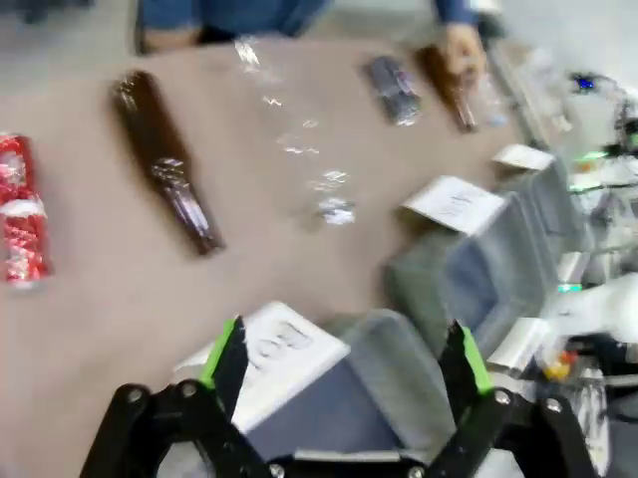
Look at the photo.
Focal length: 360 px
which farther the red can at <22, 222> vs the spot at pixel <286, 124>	the spot at pixel <286, 124>
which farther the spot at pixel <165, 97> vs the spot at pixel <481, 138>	the spot at pixel <481, 138>
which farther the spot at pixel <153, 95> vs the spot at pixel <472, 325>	the spot at pixel <472, 325>
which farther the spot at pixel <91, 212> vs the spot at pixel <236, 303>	the spot at pixel <236, 303>
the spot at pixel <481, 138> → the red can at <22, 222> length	804 millimeters
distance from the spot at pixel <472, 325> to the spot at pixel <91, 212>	560 millimeters
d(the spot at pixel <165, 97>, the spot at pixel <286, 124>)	156 millimeters
